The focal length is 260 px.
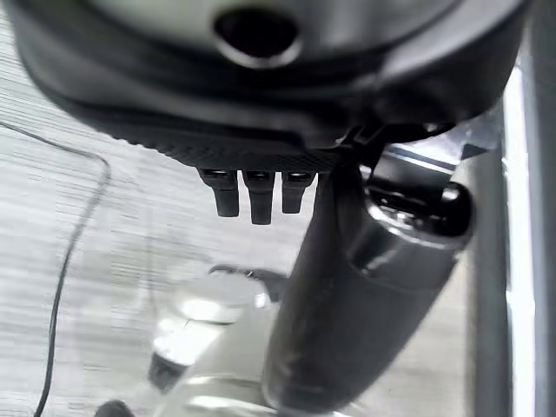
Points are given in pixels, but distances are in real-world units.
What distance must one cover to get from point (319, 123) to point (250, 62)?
2.0cm

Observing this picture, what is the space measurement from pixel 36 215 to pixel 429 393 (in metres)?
1.06

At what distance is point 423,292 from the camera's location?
7.5 centimetres

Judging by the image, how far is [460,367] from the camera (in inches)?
30.66

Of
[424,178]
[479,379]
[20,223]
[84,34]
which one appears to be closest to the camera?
[84,34]

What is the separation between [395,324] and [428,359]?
0.86m

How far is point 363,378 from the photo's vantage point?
0.10 meters

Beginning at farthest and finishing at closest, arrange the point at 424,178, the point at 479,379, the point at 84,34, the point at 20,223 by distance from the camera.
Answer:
1. the point at 479,379
2. the point at 20,223
3. the point at 424,178
4. the point at 84,34

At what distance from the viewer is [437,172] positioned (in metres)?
0.07

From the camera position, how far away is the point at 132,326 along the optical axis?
52.9 centimetres

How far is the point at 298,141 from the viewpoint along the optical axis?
0.07 m

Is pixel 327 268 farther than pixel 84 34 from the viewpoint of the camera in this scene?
Yes

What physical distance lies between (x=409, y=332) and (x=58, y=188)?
26.86 inches

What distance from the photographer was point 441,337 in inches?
30.70

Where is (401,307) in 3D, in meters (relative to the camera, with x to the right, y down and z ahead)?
(0.034, 0.027, 0.079)

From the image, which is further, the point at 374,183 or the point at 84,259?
the point at 84,259

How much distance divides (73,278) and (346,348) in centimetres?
62.0

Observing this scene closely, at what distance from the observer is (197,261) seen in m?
0.57

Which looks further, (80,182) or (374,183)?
(80,182)

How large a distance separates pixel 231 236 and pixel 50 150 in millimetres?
401

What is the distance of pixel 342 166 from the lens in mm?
77

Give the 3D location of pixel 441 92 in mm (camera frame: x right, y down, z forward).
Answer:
(32, -27, 56)

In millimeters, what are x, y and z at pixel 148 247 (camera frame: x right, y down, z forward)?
(-300, 60, 558)
